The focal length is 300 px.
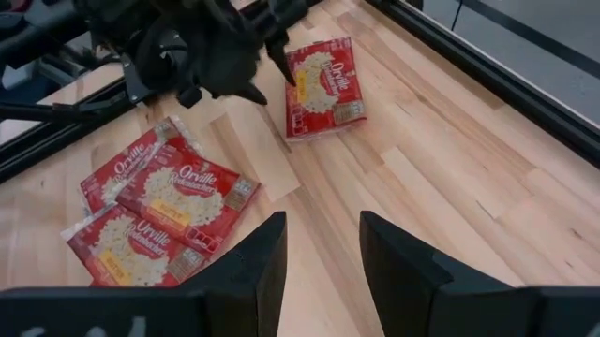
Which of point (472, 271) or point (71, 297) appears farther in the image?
point (472, 271)

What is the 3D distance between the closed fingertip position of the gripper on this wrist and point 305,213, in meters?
0.243

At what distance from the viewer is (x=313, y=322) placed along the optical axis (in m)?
0.289

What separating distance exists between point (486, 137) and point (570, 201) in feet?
0.324

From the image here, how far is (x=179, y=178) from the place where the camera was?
400 mm

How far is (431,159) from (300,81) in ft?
0.706

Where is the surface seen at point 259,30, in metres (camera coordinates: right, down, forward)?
(-0.040, -0.146, 0.315)

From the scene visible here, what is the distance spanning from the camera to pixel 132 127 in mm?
518

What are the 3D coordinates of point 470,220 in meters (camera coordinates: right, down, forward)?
(0.171, 0.050, 0.300)

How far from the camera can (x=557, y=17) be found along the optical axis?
1.605 meters

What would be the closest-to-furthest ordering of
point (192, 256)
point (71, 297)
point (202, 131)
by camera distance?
point (71, 297) → point (192, 256) → point (202, 131)

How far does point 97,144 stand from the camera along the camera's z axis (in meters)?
0.520

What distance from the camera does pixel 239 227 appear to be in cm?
36.3

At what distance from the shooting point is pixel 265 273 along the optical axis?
66 millimetres

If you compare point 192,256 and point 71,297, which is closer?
point 71,297

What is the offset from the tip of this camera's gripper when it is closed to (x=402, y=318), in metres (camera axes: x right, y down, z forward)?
(0.015, 0.018, -0.036)

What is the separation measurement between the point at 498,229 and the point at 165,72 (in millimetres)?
519

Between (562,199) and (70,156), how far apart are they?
2.264 feet

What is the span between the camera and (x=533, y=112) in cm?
33.0

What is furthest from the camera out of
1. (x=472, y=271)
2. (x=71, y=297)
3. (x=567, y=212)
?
(x=567, y=212)

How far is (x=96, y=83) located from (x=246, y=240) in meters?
0.692

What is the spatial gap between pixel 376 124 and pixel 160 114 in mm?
357

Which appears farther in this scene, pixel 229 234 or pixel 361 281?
pixel 229 234

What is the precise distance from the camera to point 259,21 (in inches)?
12.50

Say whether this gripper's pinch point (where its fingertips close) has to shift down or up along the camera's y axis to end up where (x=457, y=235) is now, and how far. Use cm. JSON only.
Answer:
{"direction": "down", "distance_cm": 4.5}

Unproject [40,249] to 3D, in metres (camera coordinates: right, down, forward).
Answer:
(-0.365, 0.113, 0.427)

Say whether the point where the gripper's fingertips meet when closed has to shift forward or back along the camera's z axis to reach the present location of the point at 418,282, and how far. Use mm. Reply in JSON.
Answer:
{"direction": "back", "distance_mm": 44}
